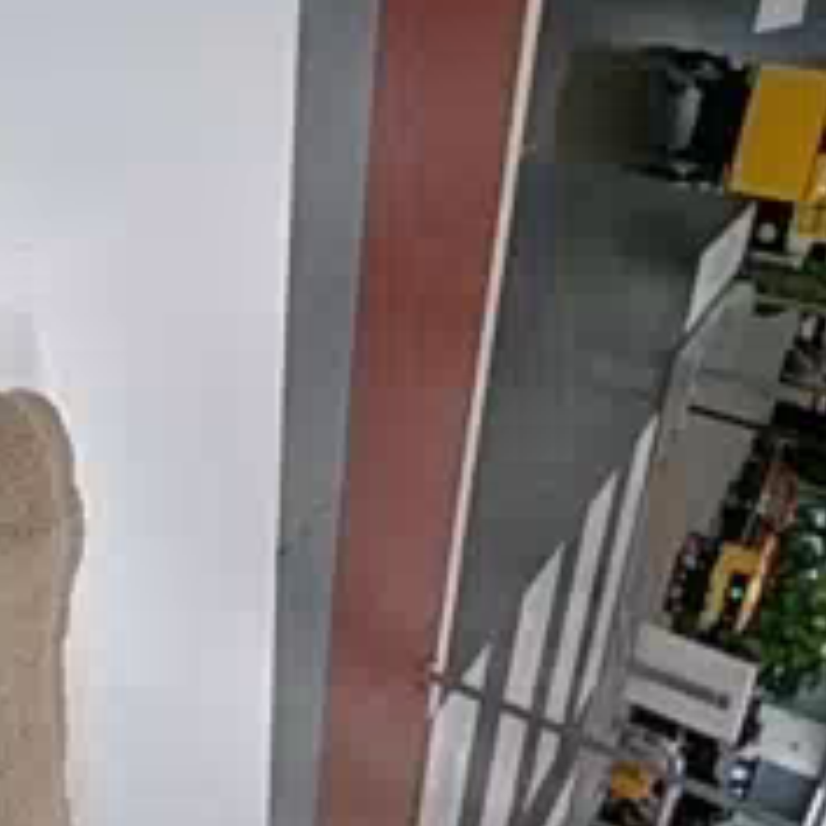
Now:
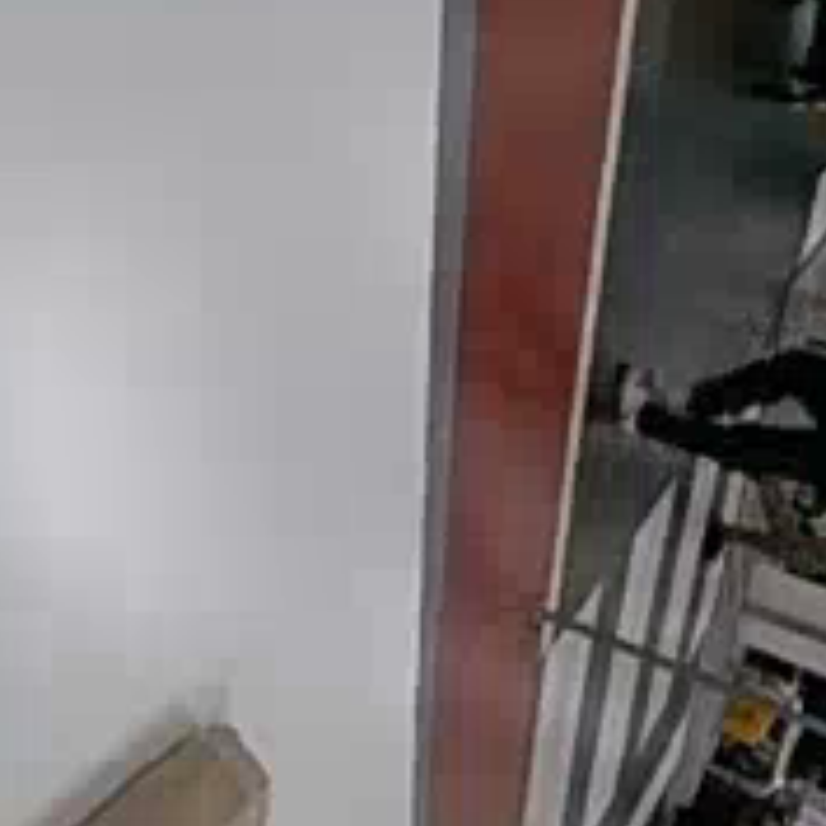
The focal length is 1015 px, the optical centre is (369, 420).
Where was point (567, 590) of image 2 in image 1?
[454, 652]
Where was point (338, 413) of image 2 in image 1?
[183, 536]
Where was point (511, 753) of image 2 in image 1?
[396, 816]
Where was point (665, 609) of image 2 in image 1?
[552, 669]
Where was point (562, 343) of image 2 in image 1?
[453, 403]
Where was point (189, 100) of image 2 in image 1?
[26, 255]
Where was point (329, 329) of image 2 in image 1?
[173, 457]
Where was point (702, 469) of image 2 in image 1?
[590, 531]
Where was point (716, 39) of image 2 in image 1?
[605, 121]
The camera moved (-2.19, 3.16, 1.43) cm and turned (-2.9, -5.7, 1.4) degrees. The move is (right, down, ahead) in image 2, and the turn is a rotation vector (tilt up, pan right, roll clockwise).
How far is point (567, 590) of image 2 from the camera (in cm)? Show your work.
In image 1: (454, 652)
Lens distortion: small
Without the rotation = (454, 652) rotated by (2.9, 5.7, -1.4) degrees = (561, 598)
Disparity in y = 598 − 590 = 8 px, too small to triangulate
Depth by eye ≈ 386.9 cm
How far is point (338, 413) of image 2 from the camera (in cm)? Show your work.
In image 1: (183, 536)
Lens distortion: small
Without the rotation = (183, 536) rotated by (2.9, 5.7, -1.4) degrees = (289, 486)
Disparity in y = 486 − 413 = 73 px
Pixels from centre = 486 − 420 = 66 px
Depth = (focal length × move down − pixels from centre × move ahead) / disparity = (1015 × 3.16 − 66 × 1.43) / 73 = (3207.4 − 94.38) / 73 = 3113.02 / 73 = 42.6 cm
